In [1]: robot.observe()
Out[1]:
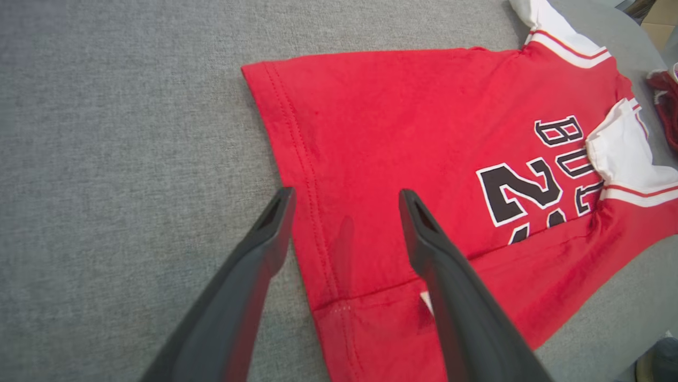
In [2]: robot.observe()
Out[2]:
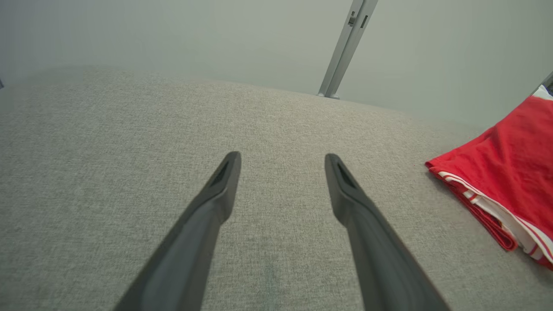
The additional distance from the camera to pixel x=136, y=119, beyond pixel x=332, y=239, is 53 millimetres.
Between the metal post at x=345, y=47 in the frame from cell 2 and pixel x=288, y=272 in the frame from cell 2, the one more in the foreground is pixel x=288, y=272 in the frame from cell 2.
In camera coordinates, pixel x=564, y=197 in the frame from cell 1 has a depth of 215 millimetres.
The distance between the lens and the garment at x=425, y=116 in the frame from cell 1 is 189 millimetres.
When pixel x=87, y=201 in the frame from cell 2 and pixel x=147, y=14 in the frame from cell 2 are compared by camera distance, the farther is pixel x=147, y=14 in the frame from cell 2.
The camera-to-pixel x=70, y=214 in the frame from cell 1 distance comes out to 117 millimetres.
